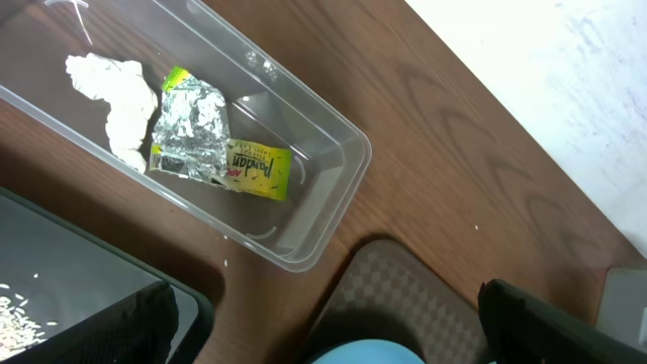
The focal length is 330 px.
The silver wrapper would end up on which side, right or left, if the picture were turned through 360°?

left

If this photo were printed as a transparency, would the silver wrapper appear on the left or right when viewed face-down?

right

